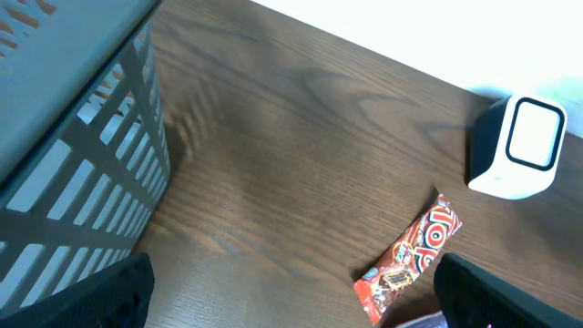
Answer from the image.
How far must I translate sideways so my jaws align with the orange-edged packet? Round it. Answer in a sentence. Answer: To be in line with the orange-edged packet, the fingertips should slide 14 cm to the right.
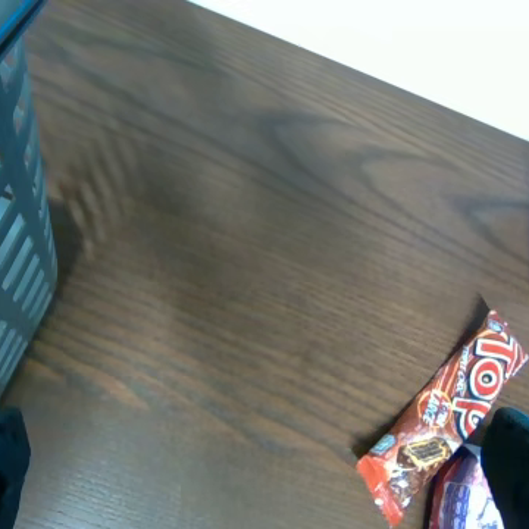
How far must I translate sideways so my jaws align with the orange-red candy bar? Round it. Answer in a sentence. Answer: To be in line with the orange-red candy bar, the fingertips should slide 14 cm to the right.
